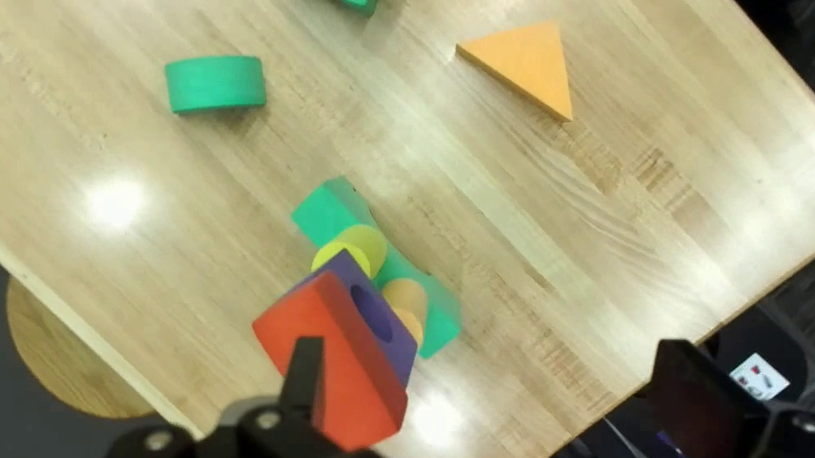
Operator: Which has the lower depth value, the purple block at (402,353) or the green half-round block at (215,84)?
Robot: That would be the purple block.
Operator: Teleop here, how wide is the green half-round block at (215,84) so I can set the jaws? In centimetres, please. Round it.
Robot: About 4 centimetres.
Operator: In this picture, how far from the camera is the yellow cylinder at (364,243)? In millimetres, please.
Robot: The depth is 391 millimetres.
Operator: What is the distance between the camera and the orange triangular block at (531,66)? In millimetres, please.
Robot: I'd estimate 433 millimetres.
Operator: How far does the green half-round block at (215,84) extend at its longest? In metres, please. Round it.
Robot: 0.08 metres end to end.
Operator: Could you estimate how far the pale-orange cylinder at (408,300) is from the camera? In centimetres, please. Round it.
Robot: That's 40 centimetres.
